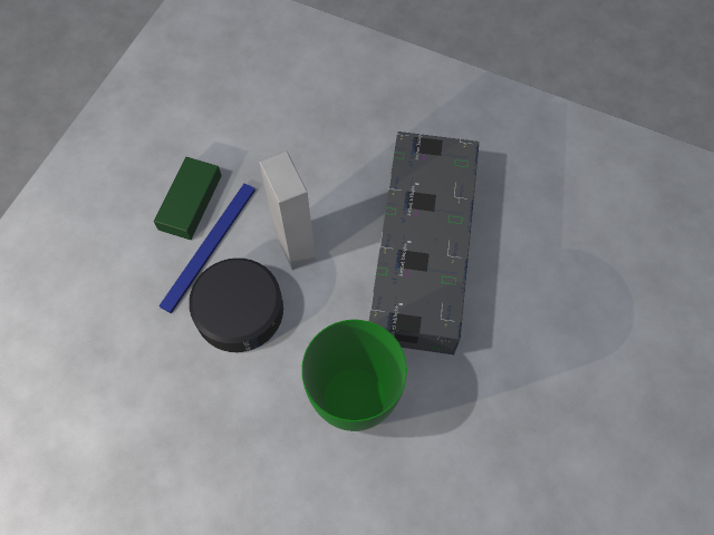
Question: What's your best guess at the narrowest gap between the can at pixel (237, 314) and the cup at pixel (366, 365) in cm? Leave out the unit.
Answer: 5.8

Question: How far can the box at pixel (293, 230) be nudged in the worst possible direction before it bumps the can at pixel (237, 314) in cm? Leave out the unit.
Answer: 2.2

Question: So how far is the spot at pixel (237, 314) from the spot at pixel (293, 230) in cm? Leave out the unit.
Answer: 9.4

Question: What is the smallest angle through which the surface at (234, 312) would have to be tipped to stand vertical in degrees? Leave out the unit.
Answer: 90

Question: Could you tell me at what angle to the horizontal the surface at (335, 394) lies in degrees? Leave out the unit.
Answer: 0

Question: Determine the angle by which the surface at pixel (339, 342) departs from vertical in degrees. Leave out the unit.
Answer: 7

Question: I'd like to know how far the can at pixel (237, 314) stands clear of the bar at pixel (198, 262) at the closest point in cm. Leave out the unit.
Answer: 1.4

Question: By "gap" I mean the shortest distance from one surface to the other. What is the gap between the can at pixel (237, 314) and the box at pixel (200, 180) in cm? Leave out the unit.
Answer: 5.0

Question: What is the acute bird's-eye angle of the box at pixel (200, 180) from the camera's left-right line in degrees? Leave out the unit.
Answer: 72

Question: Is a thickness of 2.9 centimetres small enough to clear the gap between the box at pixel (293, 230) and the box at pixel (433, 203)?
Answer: Yep

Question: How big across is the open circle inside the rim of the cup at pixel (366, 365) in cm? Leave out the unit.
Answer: 8.2

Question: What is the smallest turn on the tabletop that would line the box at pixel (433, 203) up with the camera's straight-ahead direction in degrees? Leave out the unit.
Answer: 8

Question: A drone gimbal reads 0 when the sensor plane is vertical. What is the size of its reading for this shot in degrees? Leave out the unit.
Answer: 66

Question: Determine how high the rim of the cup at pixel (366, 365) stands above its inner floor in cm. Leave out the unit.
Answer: 9.1

